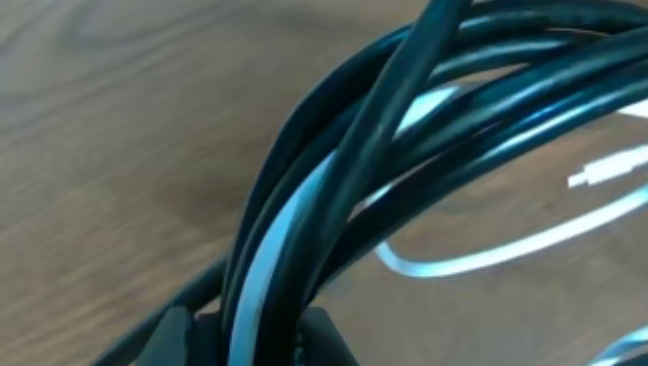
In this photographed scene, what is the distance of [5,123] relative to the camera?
0.432 m

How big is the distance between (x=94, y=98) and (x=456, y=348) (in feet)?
0.892

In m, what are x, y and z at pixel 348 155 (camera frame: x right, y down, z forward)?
(0.003, -0.004, 0.082)

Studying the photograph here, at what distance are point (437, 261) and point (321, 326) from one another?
11.27 inches

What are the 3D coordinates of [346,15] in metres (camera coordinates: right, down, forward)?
(0.014, -0.109, 0.425)

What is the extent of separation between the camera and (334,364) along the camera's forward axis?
7.8 centimetres

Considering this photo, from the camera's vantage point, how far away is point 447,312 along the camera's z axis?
360mm

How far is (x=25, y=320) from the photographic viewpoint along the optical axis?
0.385 metres

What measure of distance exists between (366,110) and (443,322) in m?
0.292

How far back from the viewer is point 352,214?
93mm

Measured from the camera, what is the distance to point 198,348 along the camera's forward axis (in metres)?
0.086

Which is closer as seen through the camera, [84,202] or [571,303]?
[571,303]

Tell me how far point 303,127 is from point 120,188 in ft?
1.107

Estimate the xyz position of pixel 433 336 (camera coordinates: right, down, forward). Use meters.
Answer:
(0.055, 0.078, 0.357)

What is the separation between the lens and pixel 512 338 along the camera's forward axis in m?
0.352

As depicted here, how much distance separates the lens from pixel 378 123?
3.22 inches

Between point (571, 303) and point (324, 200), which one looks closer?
point (324, 200)

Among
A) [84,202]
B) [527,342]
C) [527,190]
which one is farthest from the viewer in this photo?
[84,202]

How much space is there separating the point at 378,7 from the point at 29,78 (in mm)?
247

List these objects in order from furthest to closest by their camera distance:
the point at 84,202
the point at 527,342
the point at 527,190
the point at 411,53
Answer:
1. the point at 84,202
2. the point at 527,190
3. the point at 527,342
4. the point at 411,53

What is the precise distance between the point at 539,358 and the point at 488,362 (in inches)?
0.95

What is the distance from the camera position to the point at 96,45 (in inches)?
17.44
